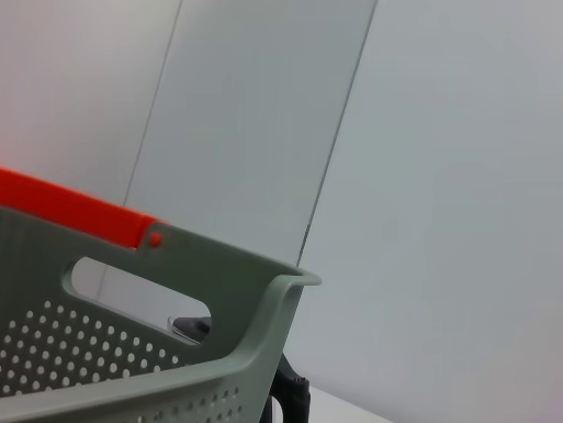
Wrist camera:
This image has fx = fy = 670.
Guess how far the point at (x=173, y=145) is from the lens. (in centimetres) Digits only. 61.6
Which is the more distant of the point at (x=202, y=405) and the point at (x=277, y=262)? point at (x=277, y=262)
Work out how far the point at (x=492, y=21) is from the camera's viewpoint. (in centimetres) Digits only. 83.2
